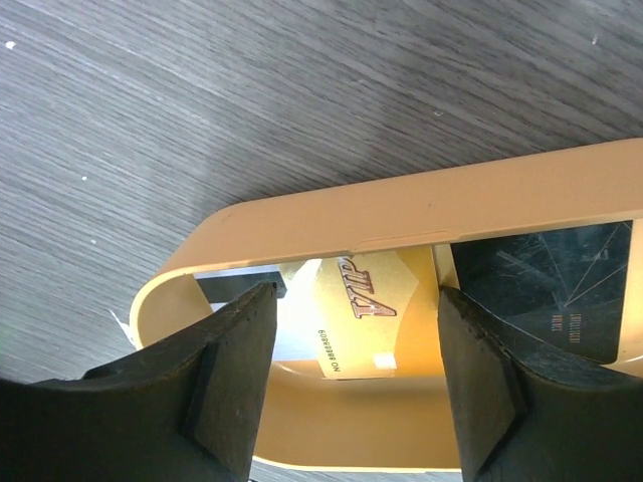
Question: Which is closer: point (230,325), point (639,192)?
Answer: Point (639,192)

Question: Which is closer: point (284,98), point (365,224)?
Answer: Point (365,224)

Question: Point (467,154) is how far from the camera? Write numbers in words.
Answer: One hundred twenty-seven millimetres

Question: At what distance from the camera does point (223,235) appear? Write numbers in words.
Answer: One hundred twenty-eight millimetres

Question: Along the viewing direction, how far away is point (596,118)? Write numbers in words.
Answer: One hundred twelve millimetres

